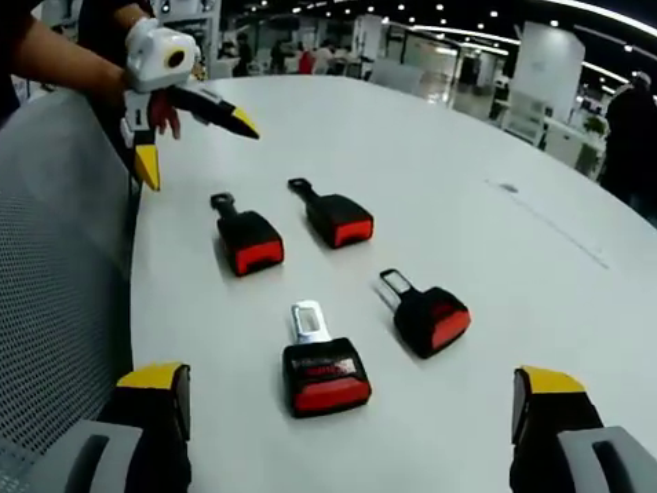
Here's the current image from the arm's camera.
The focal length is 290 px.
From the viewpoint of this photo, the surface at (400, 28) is 4.56 m away.
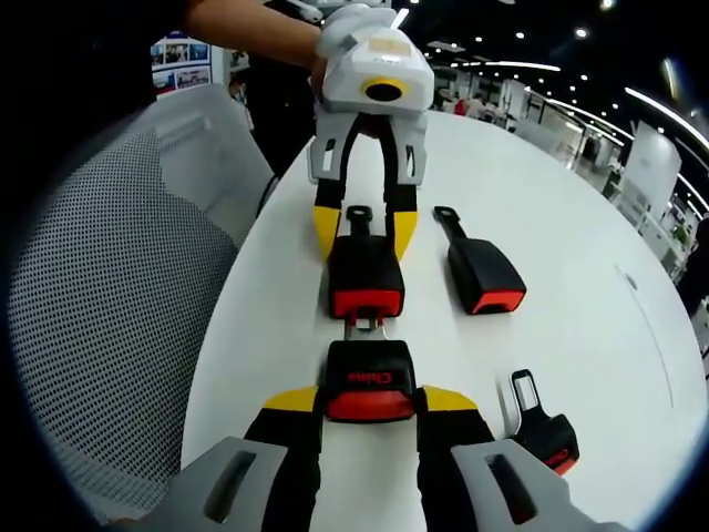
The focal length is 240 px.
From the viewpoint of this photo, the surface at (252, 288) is 0.19 m away.
